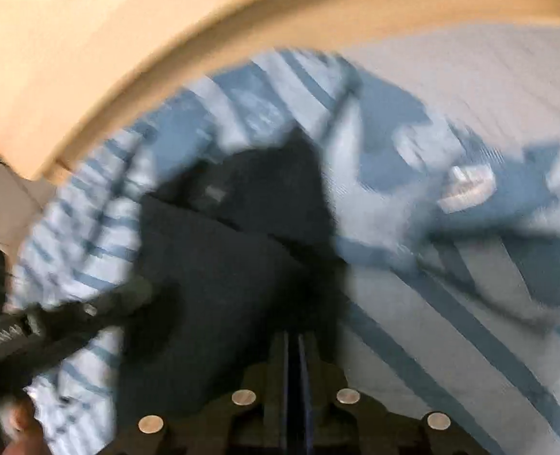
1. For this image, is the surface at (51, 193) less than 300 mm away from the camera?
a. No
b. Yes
a
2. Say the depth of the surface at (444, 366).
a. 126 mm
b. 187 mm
a
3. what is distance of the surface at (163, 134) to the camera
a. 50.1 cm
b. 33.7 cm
b
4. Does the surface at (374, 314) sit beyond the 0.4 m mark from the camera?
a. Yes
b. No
b
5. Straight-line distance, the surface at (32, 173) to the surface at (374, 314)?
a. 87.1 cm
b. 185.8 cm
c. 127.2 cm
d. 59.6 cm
d
